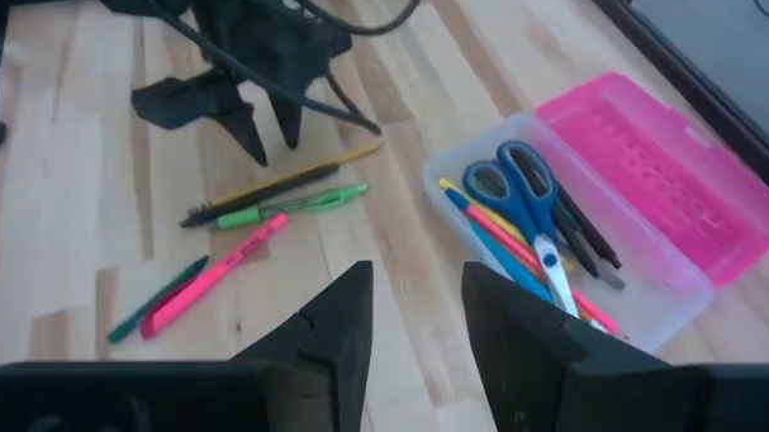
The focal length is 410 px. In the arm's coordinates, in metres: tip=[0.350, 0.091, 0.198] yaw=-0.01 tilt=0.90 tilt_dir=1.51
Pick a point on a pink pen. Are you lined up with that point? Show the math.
Pink pen: pixel (174, 305)
Where the gripper would land if it went straight down: (375, 387)
Gap right in the picture: about -0.152 m
Gap up in the picture: about 0.052 m
Picture right, in the arm's axes = (cos(yaw), sin(yaw)) = (cos(-0.01), sin(-0.01)) = (1.000, -0.010)
Picture up, in the arm's axes = (-sin(yaw), cos(yaw)) = (0.010, 1.000)
Move = gap right * picture right + gap up * picture up = -0.152 * (1.000, -0.010) + 0.052 * (0.010, 1.000) = (-0.151, 0.054) m
Target = tip + move = (0.350, 0.091) + (-0.151, 0.054) = (0.199, 0.145) m
Length of the move = sqrt((-0.151)^2 + 0.054^2) = 0.160 m
Lined up (within 0.02 m)? 0.160 >= 0.02, so no
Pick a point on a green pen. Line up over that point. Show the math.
Green pen: pixel (332, 198)
Where the gripper would land if it went straight down: (375, 387)
Gap right in the picture: about -0.040 m
Gap up in the picture: about 0.155 m
Picture right, in the arm's axes = (cos(yaw), sin(yaw)) = (cos(-0.01), sin(-0.01)) = (1.000, -0.010)
Picture up, in the arm's axes = (-sin(yaw), cos(yaw)) = (0.010, 1.000)
Move = gap right * picture right + gap up * picture up = -0.040 * (1.000, -0.010) + 0.155 * (0.010, 1.000) = (-0.038, 0.155) m
Target = tip + move = (0.350, 0.091) + (-0.038, 0.155) = (0.312, 0.246) m
Length of the move = sqrt((-0.038)^2 + 0.155^2) = 0.160 m
Already lined up (within 0.02 m)? 0.160 >= 0.02, so no
